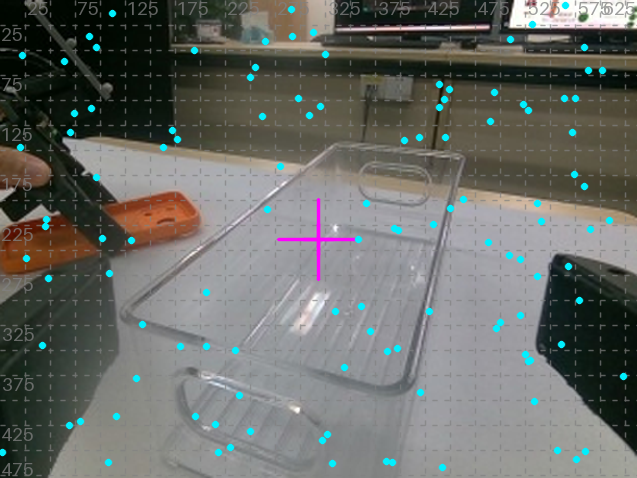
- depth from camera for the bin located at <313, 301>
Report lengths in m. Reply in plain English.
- From the viewpoint of this photo, the bin located at <313, 301> is 0.28m away.
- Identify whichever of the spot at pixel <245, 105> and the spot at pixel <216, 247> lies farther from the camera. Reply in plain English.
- Of the spot at pixel <245, 105> and the spot at pixel <216, 247>, the more distant from the viewpoint is the spot at pixel <245, 105>.
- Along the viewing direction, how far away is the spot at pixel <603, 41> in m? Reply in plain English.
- Relative to the camera, the spot at pixel <603, 41> sits at a depth of 1.51m.
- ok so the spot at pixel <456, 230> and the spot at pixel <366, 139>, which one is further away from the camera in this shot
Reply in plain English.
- Comparing how far the spot at pixel <456, 230> and the spot at pixel <366, 139> are from the camera, the farther is the spot at pixel <366, 139>.
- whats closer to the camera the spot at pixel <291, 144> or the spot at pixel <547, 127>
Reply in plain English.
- For the spot at pixel <291, 144> versus the spot at pixel <547, 127>, closer to the camera is the spot at pixel <547, 127>.
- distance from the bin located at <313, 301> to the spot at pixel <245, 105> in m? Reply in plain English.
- The segment joining the bin located at <313, 301> and the spot at pixel <245, 105> has a length of 1.55m.
